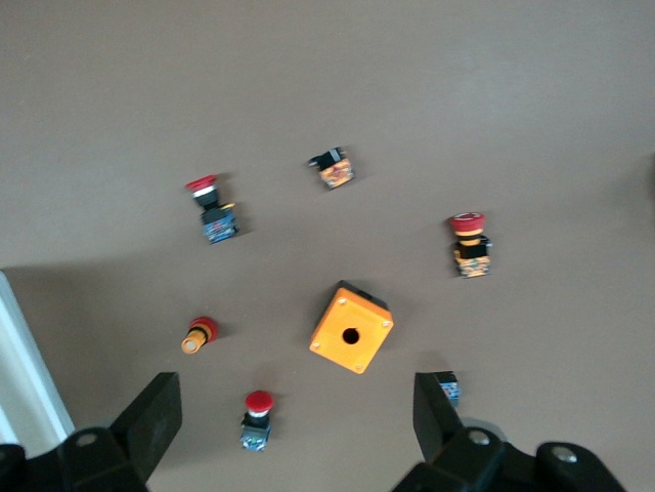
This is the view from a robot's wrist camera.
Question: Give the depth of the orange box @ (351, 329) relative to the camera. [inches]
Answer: 18.8 inches

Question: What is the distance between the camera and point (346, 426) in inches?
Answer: 22.5 inches

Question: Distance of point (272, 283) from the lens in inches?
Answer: 20.6 inches

